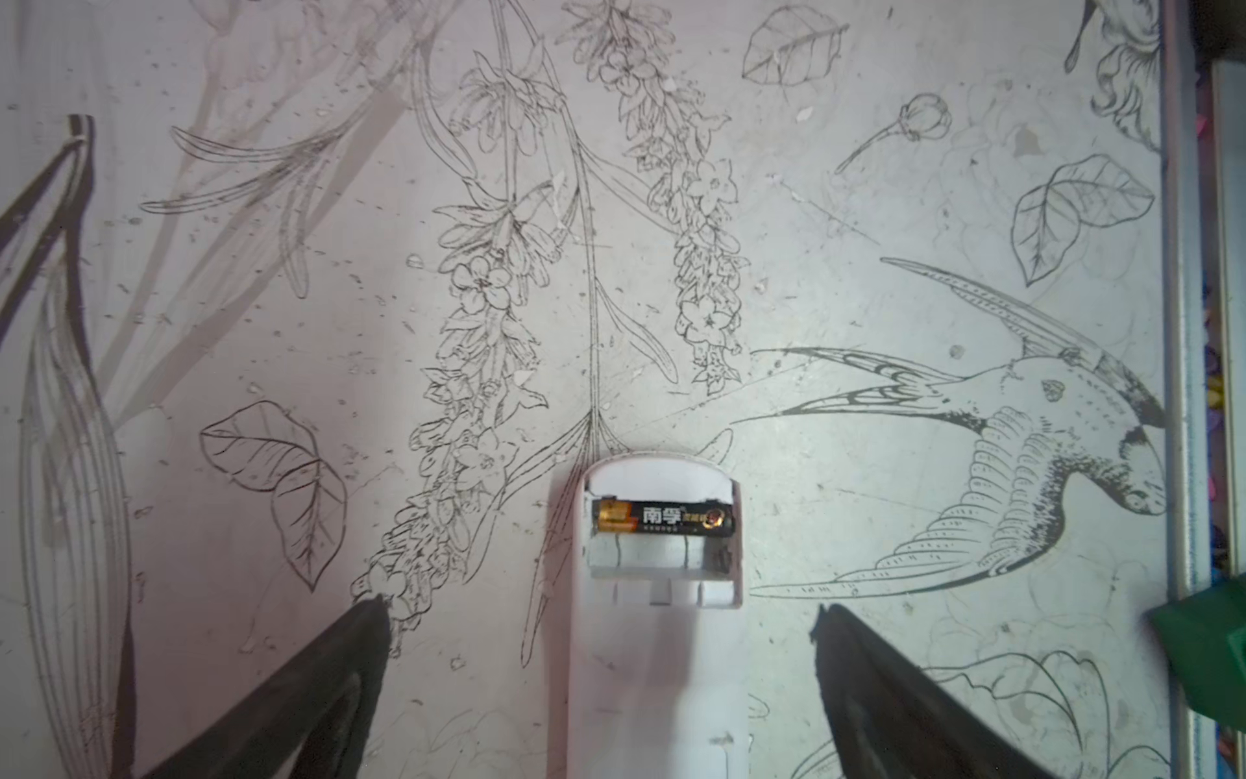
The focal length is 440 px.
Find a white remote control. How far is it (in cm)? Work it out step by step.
Position in the image: (657, 647)
Endpoints: (569, 615), (744, 615)
Size in the image = 744 - 569 = 175 px
Real size ≈ 5.4 cm
Distance = focal length · real size / size in the image = 440 · 5.4 / 175 = 13.6 cm
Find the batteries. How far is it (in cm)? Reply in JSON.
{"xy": [663, 517], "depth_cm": 14.2}
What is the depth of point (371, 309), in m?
0.163
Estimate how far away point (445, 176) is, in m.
0.170
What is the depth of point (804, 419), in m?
0.161
